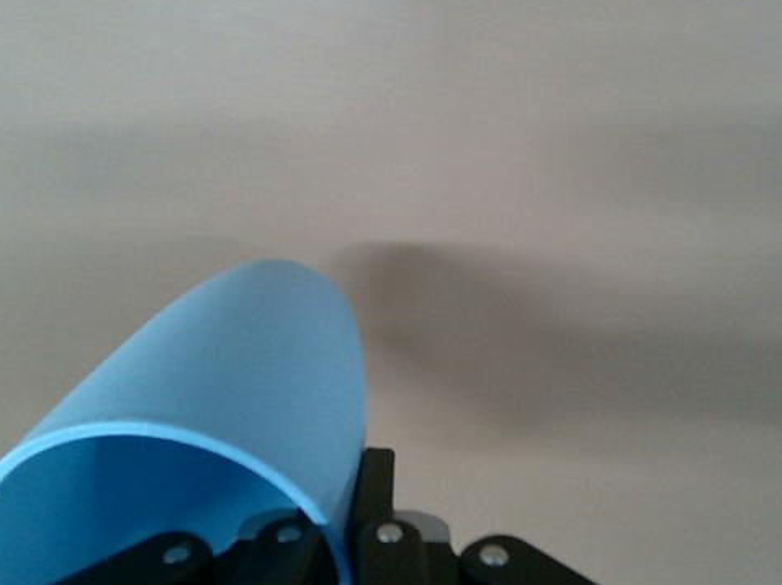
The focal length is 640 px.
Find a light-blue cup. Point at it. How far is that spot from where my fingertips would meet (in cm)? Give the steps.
Where the fingertips would meet: pixel (358, 487), depth ~ 16.4 cm
Light-blue cup: pixel (223, 417), depth ~ 11.1 cm
Forward = object depth - fingertip depth = 11.1 - 16.4 = -5.3 cm
Right of the fingertips ~ -2.0 cm
Down from the fingertips ~ -3.2 cm
Total distance = sqrt(forward**2 + right**2 + down**2) = sqrt((-5.3)**2 + (-2.0)**2 + (-3.2)**2) = 6.5 cm
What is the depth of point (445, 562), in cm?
11.4
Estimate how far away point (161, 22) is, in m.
0.25
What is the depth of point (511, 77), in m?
0.23
